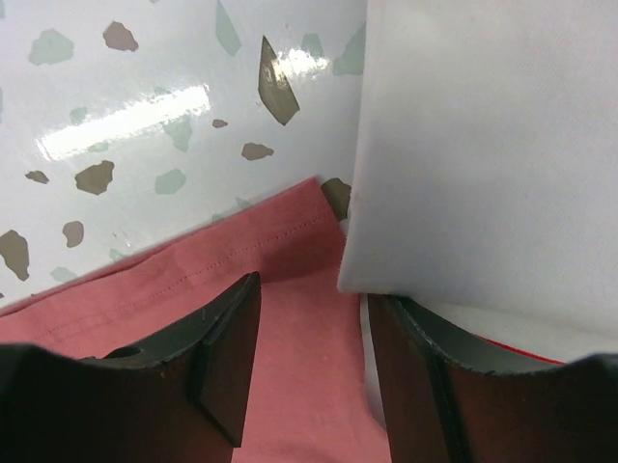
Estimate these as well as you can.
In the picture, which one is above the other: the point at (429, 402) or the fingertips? the fingertips
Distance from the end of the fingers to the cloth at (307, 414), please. 8.5 centimeters
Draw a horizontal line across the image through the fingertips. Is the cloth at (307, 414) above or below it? below
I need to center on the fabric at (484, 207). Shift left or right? right
